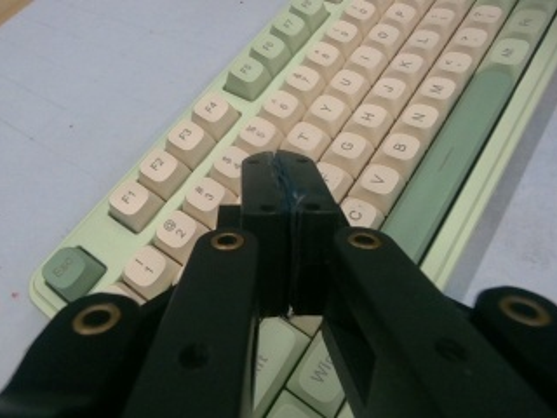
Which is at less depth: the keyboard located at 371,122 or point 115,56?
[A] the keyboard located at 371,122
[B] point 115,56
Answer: A
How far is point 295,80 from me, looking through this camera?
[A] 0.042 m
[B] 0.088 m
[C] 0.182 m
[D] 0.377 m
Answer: C
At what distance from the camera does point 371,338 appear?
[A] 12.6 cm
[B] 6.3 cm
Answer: B
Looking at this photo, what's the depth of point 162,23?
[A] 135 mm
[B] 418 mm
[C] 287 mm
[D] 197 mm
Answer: C
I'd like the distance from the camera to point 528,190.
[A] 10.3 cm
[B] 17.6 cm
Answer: B
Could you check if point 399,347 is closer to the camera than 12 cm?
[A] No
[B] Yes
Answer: B
